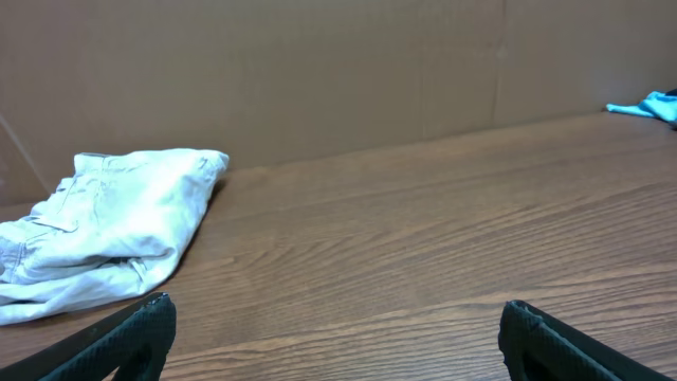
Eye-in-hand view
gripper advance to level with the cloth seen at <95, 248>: 22.0 cm
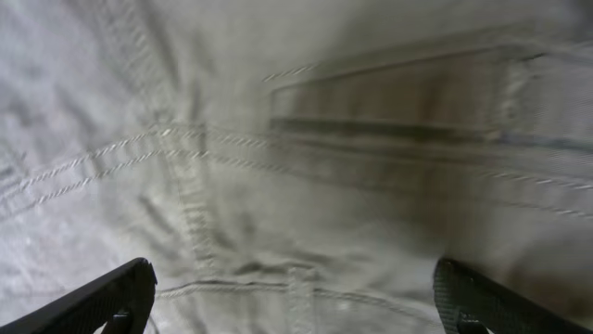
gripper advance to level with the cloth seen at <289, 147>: 3.1 cm
